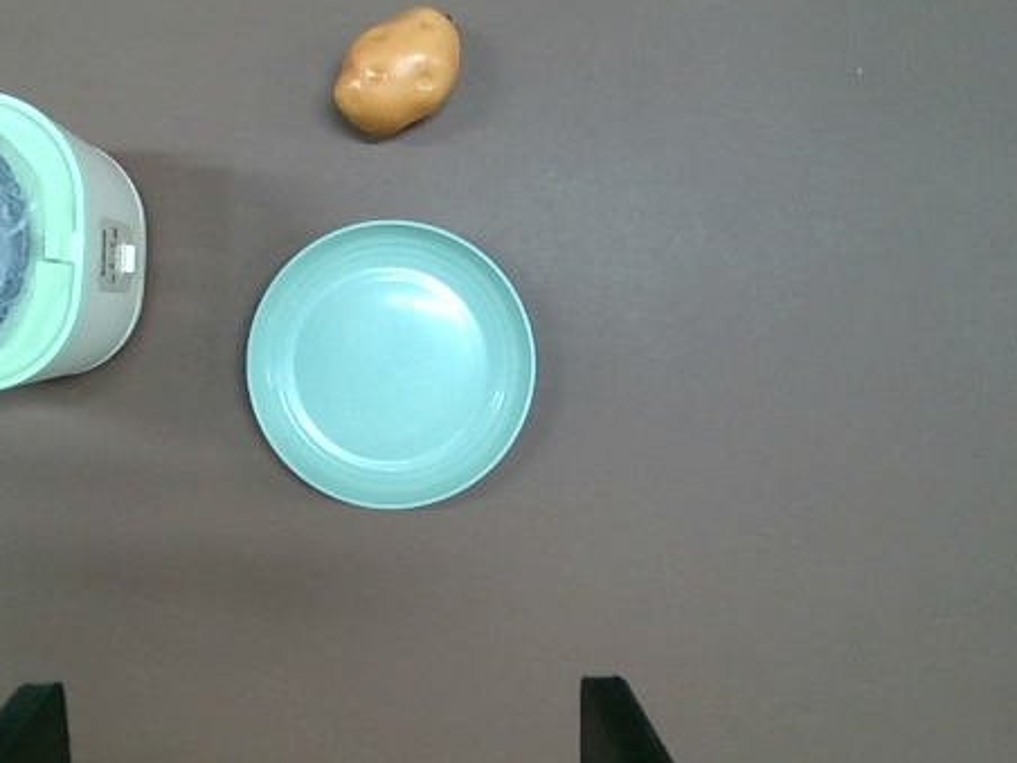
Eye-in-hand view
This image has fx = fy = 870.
- true width of the pale green plate: 20 centimetres
- the pale green plate z distance from camera: 61 centimetres
- the orange-brown potato - width: 9 centimetres
